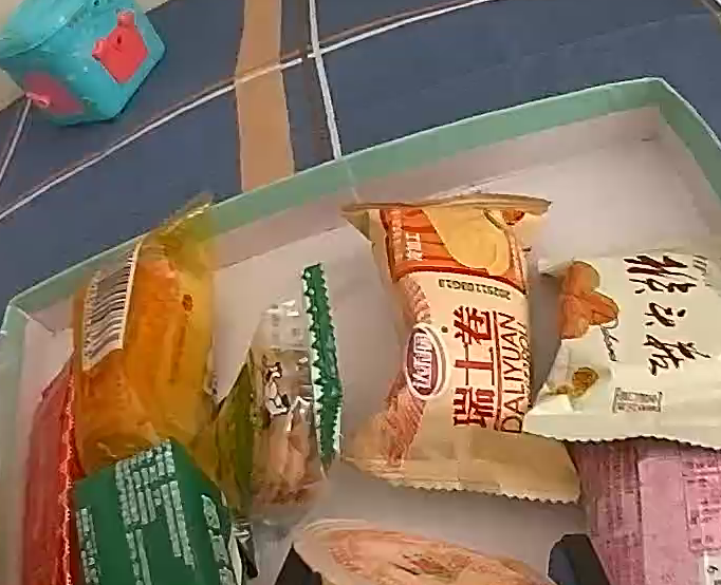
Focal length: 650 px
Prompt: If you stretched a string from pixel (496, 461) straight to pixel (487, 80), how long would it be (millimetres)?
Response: 183 millimetres

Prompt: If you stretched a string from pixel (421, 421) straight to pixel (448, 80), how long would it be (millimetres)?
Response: 181 millimetres

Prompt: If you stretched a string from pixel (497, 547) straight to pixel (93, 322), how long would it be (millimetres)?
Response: 152 millimetres

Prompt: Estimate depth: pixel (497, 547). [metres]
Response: 0.174 metres

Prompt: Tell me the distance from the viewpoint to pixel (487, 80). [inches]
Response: 11.0 inches

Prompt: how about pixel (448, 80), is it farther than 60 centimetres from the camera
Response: No

